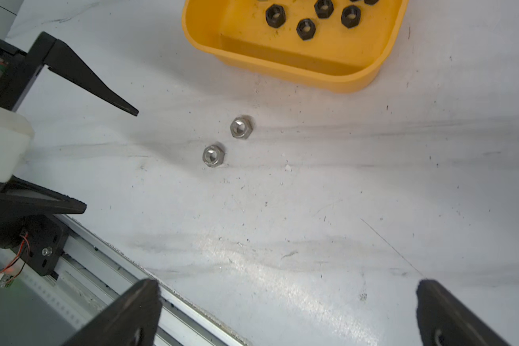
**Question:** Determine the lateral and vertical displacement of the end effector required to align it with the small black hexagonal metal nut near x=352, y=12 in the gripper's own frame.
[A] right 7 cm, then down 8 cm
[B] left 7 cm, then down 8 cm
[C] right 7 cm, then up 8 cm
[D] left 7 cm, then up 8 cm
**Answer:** C

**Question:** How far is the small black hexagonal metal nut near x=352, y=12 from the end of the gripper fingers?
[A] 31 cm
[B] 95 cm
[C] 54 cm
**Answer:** A

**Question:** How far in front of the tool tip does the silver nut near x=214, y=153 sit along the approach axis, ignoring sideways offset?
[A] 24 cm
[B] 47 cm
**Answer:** A

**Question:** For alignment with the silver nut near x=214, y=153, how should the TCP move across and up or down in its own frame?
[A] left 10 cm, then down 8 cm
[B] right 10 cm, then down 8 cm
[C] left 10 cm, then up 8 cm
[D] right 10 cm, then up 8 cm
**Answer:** A

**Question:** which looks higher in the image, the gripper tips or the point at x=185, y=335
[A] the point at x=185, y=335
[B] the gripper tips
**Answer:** B

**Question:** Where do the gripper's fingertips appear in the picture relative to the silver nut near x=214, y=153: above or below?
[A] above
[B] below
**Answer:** B

